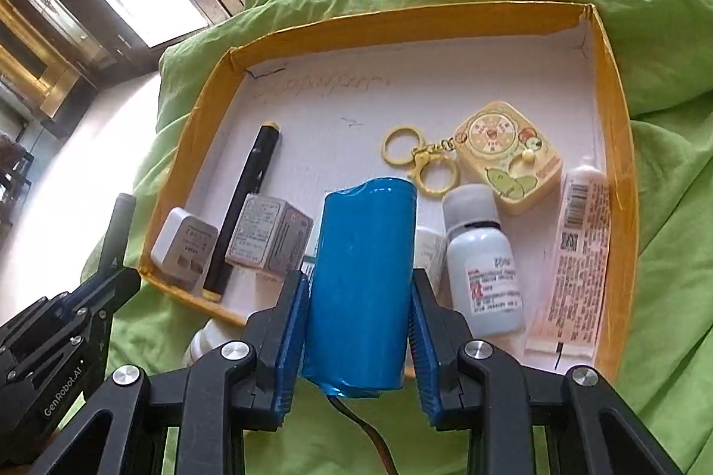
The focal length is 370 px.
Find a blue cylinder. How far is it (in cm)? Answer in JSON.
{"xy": [356, 333], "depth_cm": 9.6}
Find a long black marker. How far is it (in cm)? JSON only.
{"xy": [251, 180], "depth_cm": 26.7}
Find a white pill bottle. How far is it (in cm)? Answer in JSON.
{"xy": [482, 269], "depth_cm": 15.5}
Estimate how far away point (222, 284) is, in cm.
24.5
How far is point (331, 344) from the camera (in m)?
0.098
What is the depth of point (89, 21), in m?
1.433
